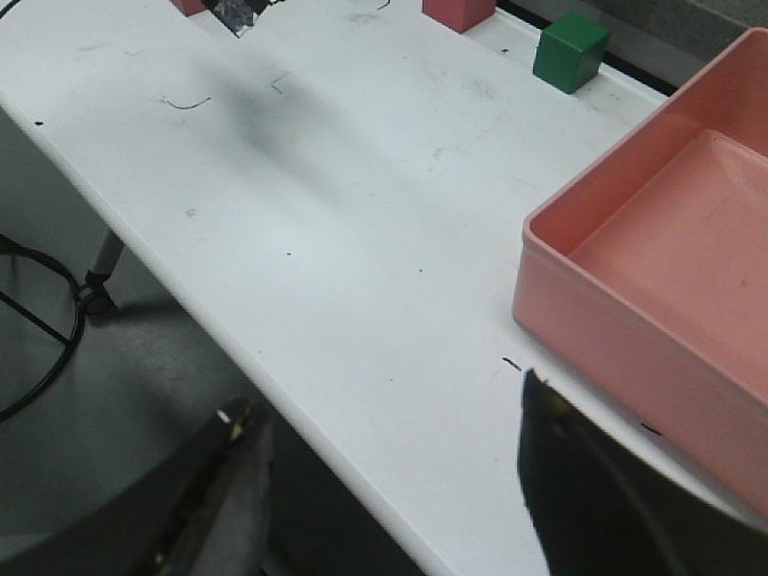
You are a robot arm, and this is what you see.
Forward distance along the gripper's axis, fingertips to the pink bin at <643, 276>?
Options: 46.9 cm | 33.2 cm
33.2 cm
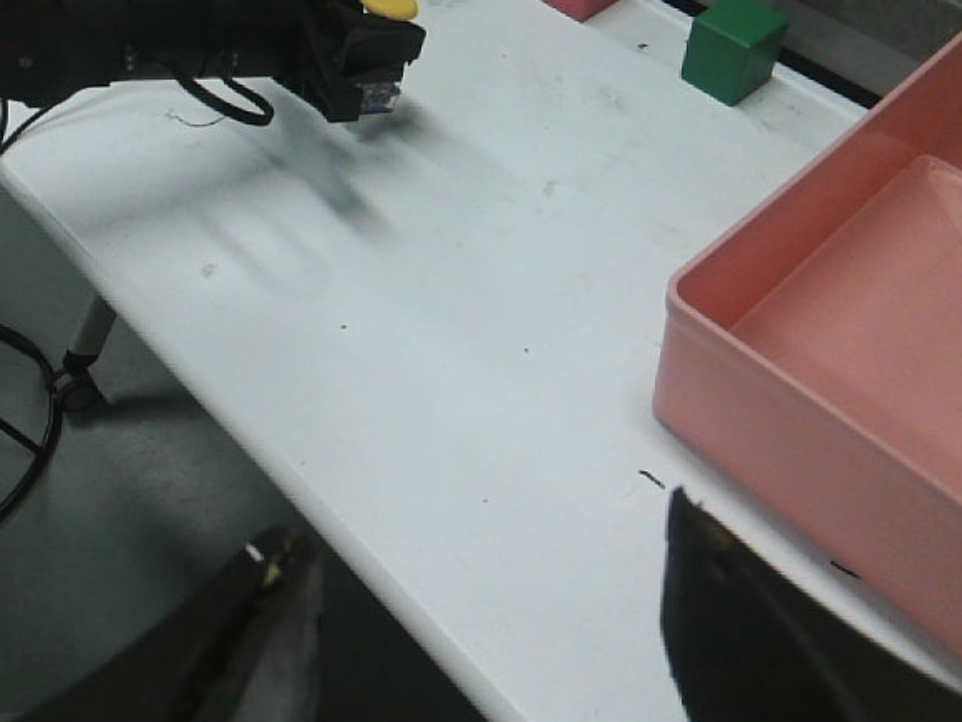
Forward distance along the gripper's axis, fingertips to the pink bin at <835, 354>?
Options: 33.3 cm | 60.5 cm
33.3 cm
